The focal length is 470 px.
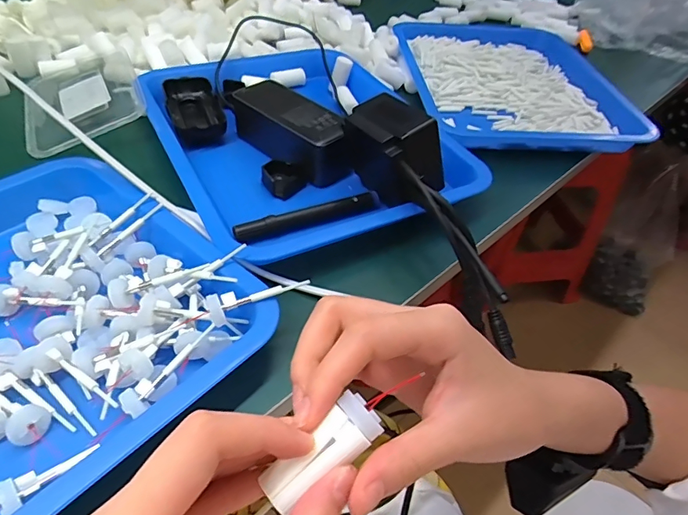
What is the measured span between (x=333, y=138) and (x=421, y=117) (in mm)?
89

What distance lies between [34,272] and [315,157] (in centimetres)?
23.6

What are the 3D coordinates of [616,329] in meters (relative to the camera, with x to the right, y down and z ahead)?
(0.852, 0.227, 1.461)

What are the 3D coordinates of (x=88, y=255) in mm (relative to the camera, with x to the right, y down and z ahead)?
(-181, -1, 330)

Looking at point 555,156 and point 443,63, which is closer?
point 555,156

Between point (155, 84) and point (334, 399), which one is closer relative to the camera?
point (334, 399)

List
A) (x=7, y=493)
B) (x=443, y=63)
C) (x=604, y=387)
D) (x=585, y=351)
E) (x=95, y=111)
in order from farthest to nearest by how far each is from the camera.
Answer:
(x=585, y=351), (x=443, y=63), (x=95, y=111), (x=604, y=387), (x=7, y=493)

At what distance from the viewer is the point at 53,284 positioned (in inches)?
11.97

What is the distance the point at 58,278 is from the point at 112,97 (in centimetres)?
26.4

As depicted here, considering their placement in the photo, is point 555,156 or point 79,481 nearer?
point 79,481

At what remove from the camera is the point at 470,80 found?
2.001 feet

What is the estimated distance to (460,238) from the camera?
33.1 centimetres

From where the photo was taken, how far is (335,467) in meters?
0.169

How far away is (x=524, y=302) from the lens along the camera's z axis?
1.359 metres

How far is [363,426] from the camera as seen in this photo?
0.570 ft

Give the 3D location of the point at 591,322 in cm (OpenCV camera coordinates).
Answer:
(76.0, 19.9, 143.5)

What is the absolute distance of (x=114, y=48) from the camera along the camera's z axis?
22.38 inches

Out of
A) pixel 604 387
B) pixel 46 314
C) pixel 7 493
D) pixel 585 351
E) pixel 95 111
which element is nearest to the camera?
pixel 7 493

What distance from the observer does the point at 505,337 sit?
1.010ft

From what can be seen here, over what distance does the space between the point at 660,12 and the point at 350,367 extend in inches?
37.47

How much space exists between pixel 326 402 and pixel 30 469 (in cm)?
17.2

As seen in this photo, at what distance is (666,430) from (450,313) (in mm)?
239

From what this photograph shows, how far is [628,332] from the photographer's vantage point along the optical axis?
4.778 ft
